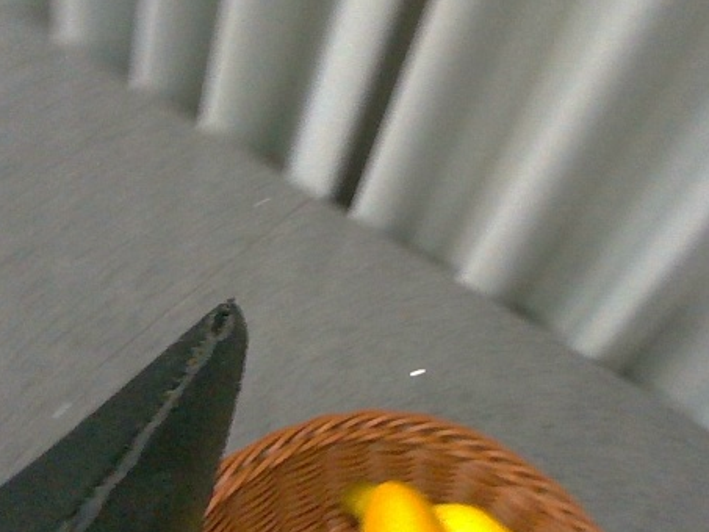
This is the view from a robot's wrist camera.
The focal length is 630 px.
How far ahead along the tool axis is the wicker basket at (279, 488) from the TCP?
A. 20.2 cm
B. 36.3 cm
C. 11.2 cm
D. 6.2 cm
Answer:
C
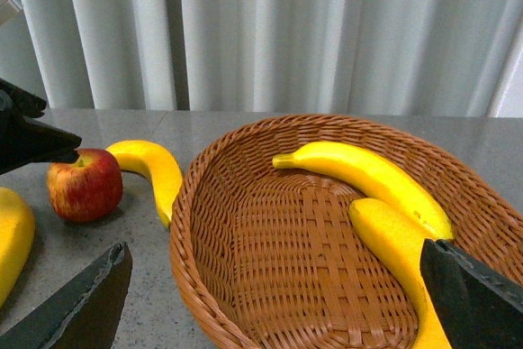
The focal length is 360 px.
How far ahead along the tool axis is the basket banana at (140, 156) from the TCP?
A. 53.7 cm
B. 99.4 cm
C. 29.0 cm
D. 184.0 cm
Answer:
C
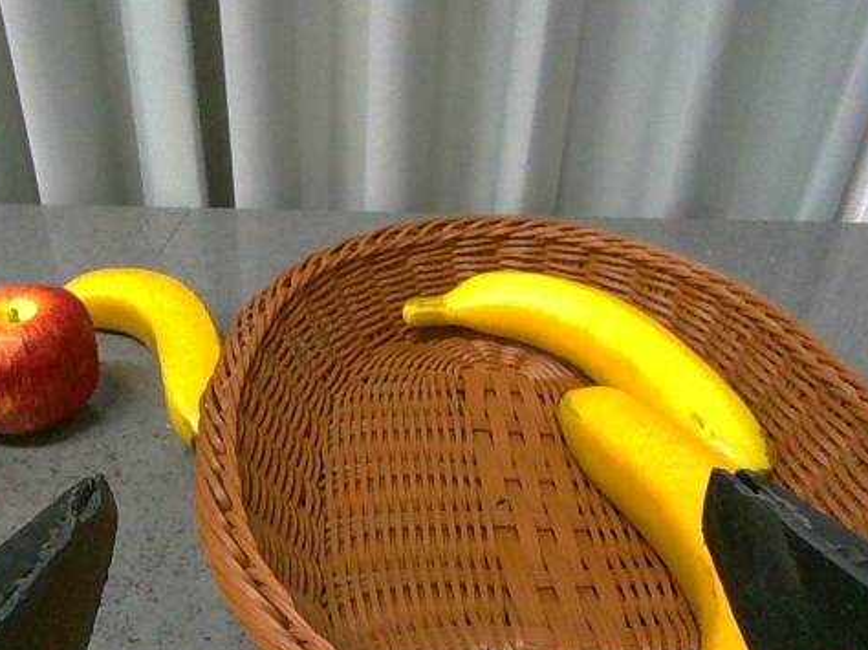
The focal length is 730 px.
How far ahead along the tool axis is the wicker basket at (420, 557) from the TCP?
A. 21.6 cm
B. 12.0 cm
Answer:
B
